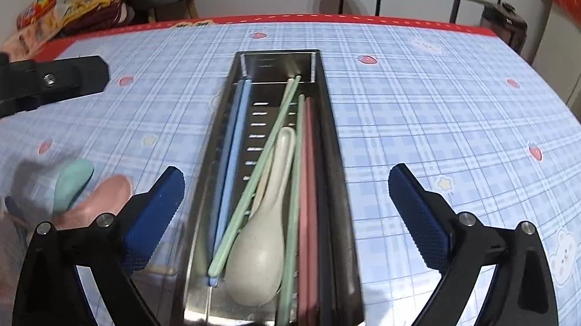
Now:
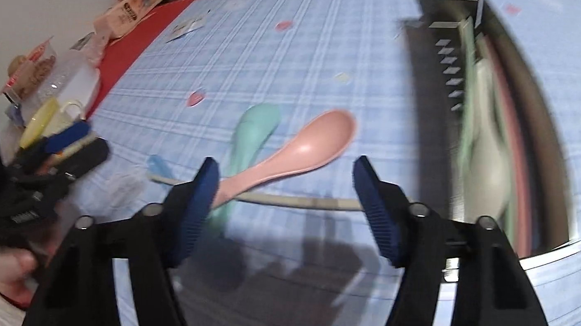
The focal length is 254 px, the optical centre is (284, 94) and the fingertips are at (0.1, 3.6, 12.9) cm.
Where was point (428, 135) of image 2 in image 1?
[194, 207]
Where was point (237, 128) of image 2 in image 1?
[58, 180]
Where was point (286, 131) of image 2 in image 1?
[93, 188]
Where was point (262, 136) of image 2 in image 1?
[74, 189]
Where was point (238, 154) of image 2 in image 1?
[55, 203]
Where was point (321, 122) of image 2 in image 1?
[106, 186]
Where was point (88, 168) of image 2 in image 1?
out of view
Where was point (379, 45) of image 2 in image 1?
[195, 106]
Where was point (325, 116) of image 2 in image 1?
[110, 179]
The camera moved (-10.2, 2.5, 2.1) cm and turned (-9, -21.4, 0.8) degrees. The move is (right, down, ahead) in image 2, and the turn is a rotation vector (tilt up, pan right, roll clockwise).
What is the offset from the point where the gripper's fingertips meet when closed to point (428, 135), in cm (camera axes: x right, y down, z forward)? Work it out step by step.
Same point in image 1: (194, 207)
Lens distortion: too large to triangulate
Estimated depth ~ 17.6 cm
Right of the camera ~ 11.4 cm
Down from the camera ~ 3.2 cm
Offset = (right, down, depth) - fingertips = (11.4, 3.2, 17.6) - (0.1, 3.6, 12.9) = (11.3, -0.4, 4.7) cm
Would the fingertips close on that exact spot? no
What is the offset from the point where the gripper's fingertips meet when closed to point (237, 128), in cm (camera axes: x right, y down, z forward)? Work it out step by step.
Same point in image 1: (58, 180)
Lens distortion: too large to triangulate
Estimated depth ~ 22.3 cm
Right of the camera = (x - centre x) * depth / focal length = (237 - 284) * 22.3 / 254 = -4.1 cm
Down from the camera = (y - centre y) * depth / focal length = (128 - 94) * 22.3 / 254 = 3.0 cm
Offset = (right, down, depth) - fingertips = (-4.1, 3.0, 22.3) - (0.1, 3.6, 12.9) = (-4.2, -0.6, 9.4) cm
Would the fingertips close on that exact spot? no
